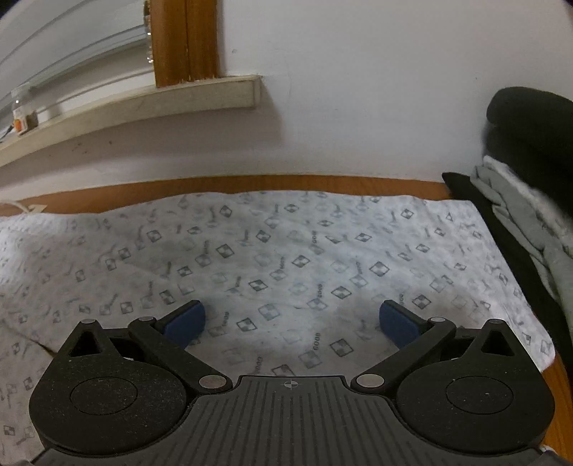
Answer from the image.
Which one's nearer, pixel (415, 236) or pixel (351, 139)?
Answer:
pixel (415, 236)
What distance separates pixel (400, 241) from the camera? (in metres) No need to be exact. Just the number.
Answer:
0.19
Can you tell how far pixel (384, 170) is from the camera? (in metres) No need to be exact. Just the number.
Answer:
0.30
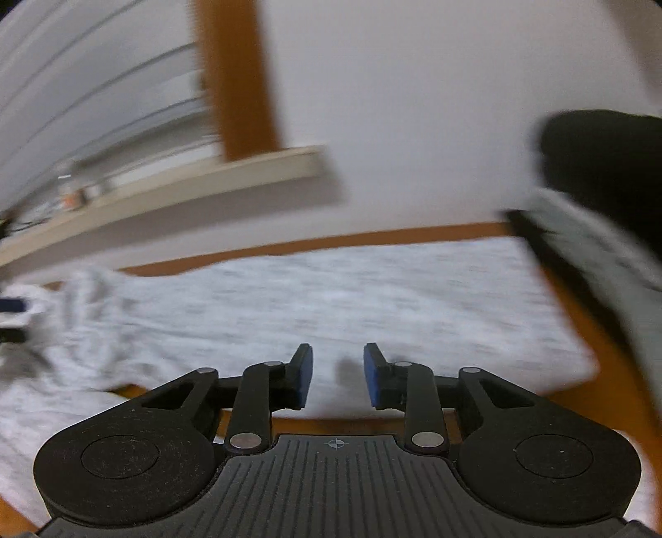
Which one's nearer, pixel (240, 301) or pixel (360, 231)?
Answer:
pixel (240, 301)
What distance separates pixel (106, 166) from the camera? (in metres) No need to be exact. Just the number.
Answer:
0.39
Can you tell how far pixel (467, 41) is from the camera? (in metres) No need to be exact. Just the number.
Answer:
0.24
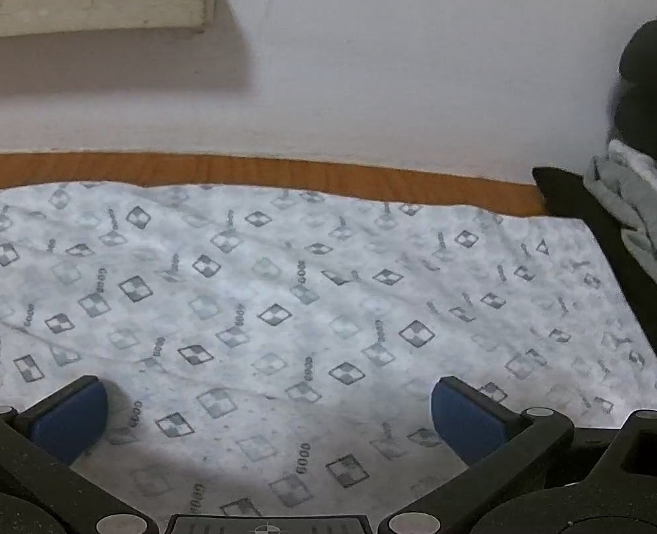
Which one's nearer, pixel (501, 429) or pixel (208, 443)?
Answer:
pixel (501, 429)
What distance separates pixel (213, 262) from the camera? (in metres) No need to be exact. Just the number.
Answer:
0.19
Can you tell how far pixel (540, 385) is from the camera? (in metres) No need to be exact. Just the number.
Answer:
0.17
